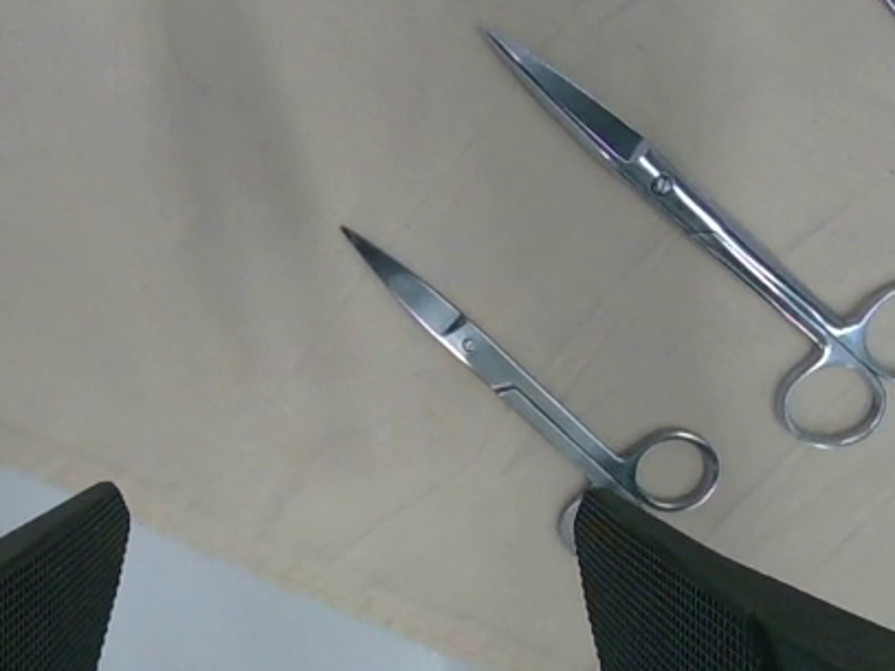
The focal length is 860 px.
[request] Left or right of the claw is the tan cloth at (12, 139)? Use a full sentence.
[reply] To center on the tan cloth, the arm must translate left.
[request] How far forward until the jaws are level with the tan cloth? No need to be exact. Use a full sentence.
[reply] Measured along the approach axis, the fingertips are short of the tan cloth by 11 centimetres.
